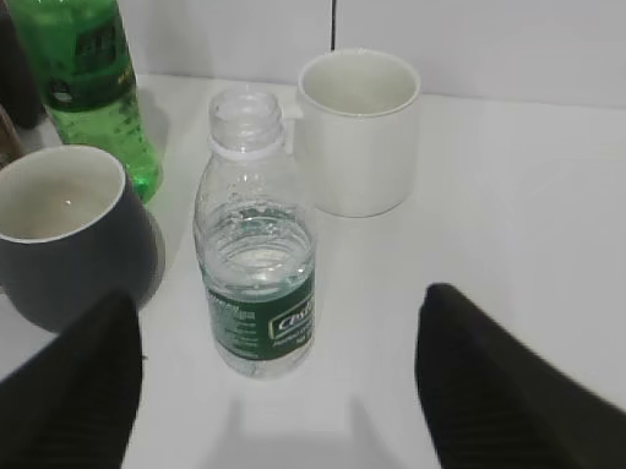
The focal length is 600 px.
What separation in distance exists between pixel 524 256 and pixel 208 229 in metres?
0.22

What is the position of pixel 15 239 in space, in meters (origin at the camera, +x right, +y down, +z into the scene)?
(-0.147, 0.002, 0.294)

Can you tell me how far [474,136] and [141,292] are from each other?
11.02 inches

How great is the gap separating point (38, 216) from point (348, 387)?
0.665 feet

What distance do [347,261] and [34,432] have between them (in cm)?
31.9

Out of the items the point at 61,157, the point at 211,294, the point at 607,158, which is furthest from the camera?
the point at 607,158

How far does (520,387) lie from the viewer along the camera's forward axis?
0.270ft

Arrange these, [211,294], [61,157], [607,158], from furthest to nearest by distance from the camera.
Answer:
[607,158]
[61,157]
[211,294]

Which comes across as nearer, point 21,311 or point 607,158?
point 21,311

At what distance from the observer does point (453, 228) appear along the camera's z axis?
407 millimetres

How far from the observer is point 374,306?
0.36 meters

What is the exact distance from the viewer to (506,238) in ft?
1.31

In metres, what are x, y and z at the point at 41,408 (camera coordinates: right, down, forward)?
(-0.035, 0.022, 0.077)

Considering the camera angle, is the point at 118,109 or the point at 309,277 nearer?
the point at 309,277

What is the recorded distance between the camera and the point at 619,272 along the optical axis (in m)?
0.38

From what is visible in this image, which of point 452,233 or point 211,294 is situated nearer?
point 211,294

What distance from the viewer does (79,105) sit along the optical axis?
35.6cm

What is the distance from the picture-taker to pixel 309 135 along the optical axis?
0.39 m

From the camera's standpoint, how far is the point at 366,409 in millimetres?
319

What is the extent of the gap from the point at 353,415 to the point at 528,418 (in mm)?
249

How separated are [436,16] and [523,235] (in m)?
0.19

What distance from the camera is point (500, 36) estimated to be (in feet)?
1.55

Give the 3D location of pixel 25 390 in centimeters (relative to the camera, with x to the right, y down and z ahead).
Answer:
(-3.8, 2.1, 8.0)
